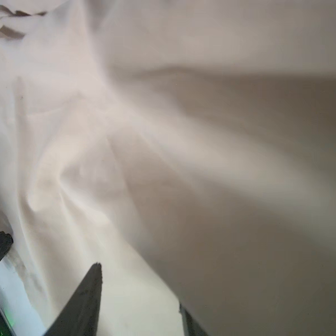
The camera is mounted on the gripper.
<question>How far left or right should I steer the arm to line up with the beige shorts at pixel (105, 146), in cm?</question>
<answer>1.9 cm left</answer>
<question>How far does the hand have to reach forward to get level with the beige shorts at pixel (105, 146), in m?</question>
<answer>~0.042 m</answer>
